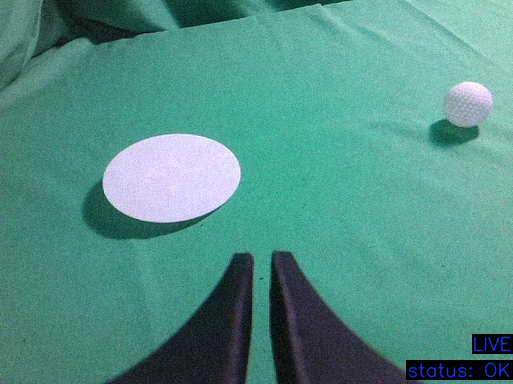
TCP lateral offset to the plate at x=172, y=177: Left 7.7 cm.
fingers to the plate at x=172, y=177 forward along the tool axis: 22.2 cm.
